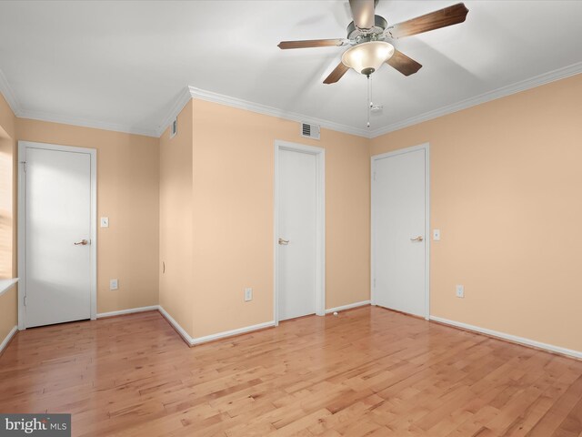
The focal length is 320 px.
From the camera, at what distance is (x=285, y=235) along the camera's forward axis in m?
3.76

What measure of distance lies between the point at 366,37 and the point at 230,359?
8.68 feet

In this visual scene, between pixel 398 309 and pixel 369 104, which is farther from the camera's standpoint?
pixel 398 309

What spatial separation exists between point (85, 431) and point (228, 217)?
6.46ft

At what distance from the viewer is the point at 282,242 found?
3713 mm

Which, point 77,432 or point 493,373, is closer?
point 77,432

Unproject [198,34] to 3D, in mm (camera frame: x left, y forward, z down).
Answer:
(627, 2152, -1251)

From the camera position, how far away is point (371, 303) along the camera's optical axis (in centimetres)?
441

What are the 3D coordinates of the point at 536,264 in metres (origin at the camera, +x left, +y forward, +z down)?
(-2.21, 2.85, 0.41)

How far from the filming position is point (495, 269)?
314cm

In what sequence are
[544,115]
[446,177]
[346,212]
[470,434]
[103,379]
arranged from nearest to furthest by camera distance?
1. [470,434]
2. [103,379]
3. [544,115]
4. [446,177]
5. [346,212]

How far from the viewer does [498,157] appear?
3125 millimetres

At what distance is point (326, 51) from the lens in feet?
7.77

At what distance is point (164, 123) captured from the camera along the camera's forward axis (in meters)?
3.93

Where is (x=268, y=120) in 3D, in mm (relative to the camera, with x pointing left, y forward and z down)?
(249, 3535, -1091)

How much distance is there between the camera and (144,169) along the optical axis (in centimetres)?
418

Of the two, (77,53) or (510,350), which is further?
(510,350)

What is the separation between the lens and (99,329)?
3477 mm

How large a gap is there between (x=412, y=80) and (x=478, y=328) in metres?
2.54

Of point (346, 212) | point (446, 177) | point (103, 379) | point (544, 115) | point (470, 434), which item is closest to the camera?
point (470, 434)

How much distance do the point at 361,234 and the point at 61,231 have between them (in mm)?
3679

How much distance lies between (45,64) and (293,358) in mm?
3125

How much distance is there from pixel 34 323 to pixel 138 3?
352 centimetres
